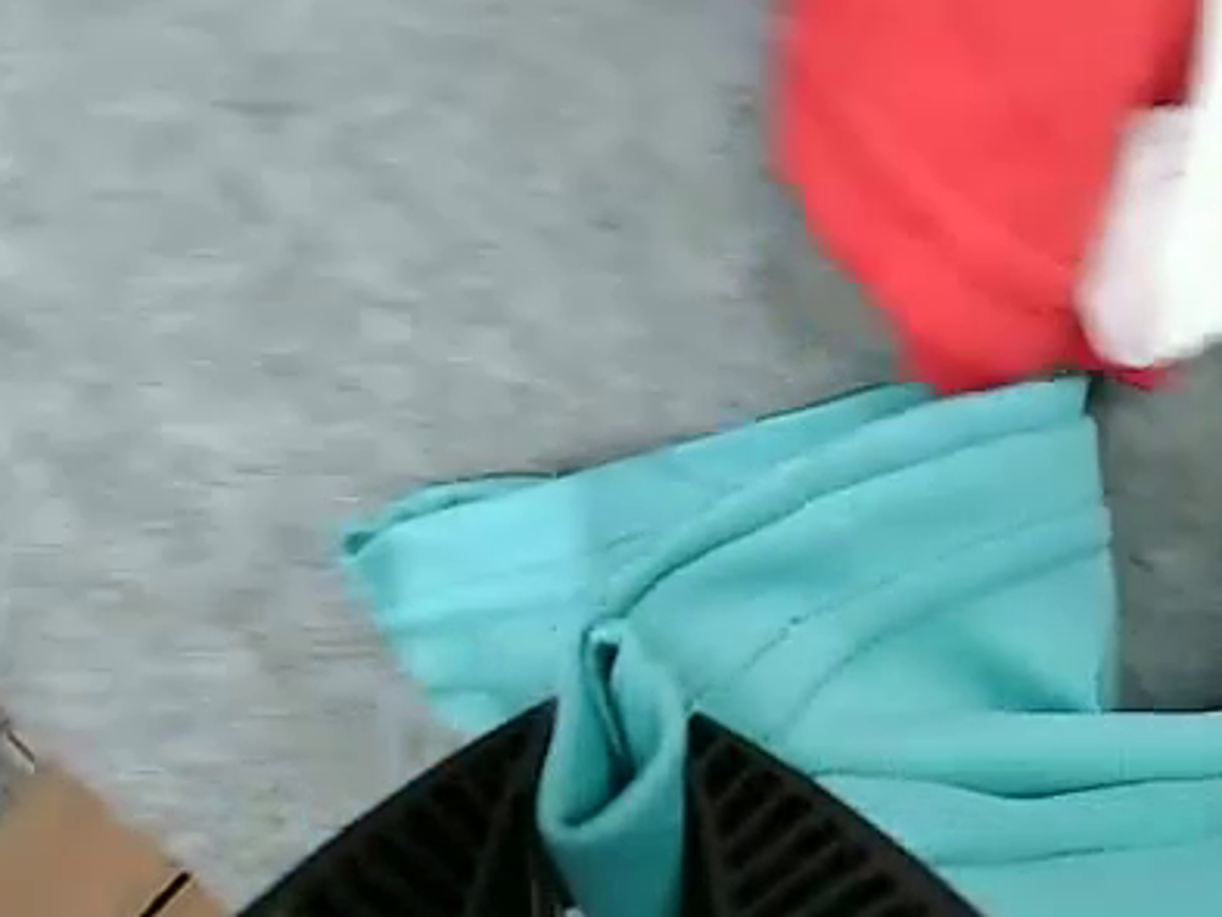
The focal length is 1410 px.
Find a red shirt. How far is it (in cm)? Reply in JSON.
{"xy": [1002, 66], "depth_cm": 17.3}
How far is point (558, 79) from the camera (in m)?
0.196
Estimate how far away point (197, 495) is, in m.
0.224
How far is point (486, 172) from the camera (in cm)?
20.2
